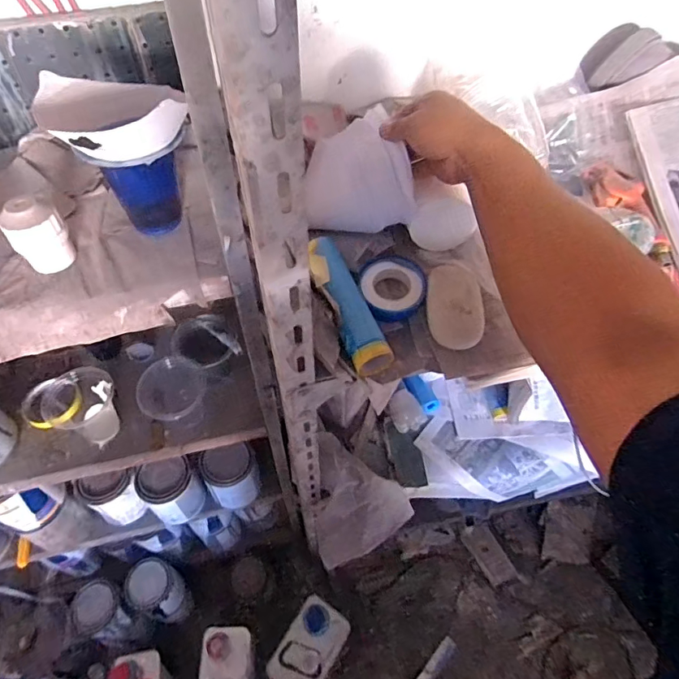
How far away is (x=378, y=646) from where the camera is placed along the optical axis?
4.114 feet

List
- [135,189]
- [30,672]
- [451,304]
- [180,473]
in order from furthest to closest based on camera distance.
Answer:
1. [30,672]
2. [180,473]
3. [451,304]
4. [135,189]

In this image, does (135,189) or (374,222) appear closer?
(135,189)

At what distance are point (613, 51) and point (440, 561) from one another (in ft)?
4.161

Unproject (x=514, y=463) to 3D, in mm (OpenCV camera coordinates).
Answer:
(330, 232, 908)

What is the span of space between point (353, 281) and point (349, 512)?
0.442 m

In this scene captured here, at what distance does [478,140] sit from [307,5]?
0.290 m

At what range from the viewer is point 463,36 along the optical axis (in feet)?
1.974

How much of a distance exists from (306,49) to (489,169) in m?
0.316

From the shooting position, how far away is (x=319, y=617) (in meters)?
0.993

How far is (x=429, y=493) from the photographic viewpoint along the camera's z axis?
898 millimetres

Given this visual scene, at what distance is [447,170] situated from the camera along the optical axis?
430 millimetres

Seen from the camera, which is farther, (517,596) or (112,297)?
(517,596)

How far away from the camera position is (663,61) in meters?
0.609

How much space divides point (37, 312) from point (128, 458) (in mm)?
373

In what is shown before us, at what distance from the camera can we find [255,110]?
215 millimetres

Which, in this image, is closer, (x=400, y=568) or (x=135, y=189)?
(x=135, y=189)

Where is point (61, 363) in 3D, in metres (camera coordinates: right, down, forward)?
(-0.483, 0.040, 0.759)

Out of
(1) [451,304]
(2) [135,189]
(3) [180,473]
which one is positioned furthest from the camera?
(3) [180,473]

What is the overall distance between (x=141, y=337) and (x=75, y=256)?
35.2 centimetres

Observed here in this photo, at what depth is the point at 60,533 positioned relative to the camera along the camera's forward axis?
0.875 m

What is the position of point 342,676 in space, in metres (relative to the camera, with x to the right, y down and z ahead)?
(0.002, 0.844, 1.199)

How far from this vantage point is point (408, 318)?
0.492m
